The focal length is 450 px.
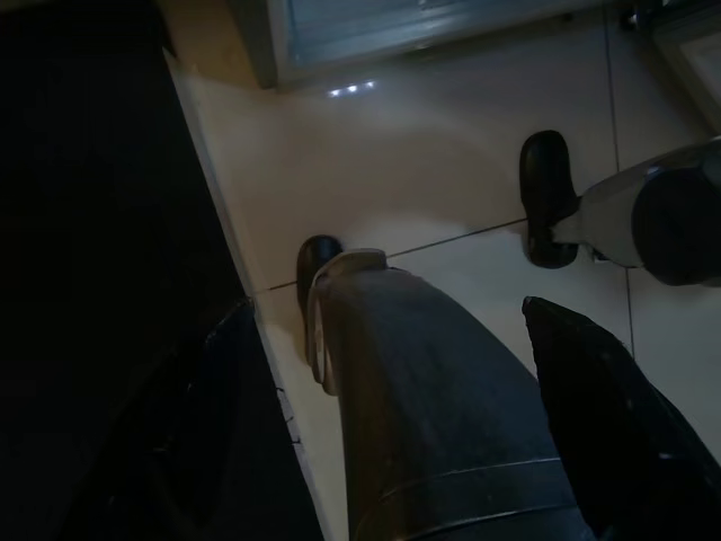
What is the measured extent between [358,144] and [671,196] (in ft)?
1.19

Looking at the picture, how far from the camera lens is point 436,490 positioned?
0.10 meters

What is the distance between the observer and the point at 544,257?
632 millimetres

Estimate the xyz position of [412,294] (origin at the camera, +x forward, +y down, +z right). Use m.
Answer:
(0.208, 0.012, 0.023)

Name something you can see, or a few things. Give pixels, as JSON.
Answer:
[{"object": "tiled floor", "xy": [429, 169]}]

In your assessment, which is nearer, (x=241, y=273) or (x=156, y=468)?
(x=156, y=468)

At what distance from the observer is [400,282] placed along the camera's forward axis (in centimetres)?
23.5

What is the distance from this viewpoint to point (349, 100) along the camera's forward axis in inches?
22.33

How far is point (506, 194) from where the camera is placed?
2.054 feet

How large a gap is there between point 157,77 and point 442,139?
35.8 cm

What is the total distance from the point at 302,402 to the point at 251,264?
211 millimetres

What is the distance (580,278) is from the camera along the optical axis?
667mm

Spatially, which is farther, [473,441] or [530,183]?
[530,183]

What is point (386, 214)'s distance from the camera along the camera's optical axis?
606mm

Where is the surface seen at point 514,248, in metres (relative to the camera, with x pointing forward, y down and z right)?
(0.644, -0.030, 0.216)

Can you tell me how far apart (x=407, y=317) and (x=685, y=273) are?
255 mm

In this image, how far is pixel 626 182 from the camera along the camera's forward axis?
0.38 meters

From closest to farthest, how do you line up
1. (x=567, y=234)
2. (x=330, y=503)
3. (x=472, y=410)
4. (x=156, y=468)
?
1. (x=156, y=468)
2. (x=472, y=410)
3. (x=567, y=234)
4. (x=330, y=503)
